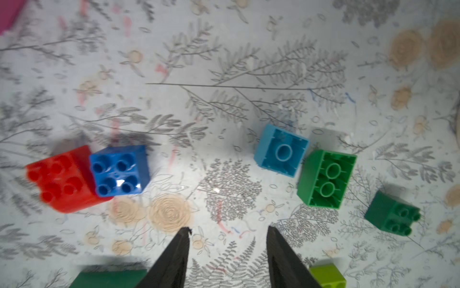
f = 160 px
[INFO] forward reach from the gripper tips to the small blue brick at 281,148: 5.3 centimetres
[INFO] pre-approach gripper alignment for the small blue brick at 281,148: 4.3 centimetres right, 2.6 centimetres up
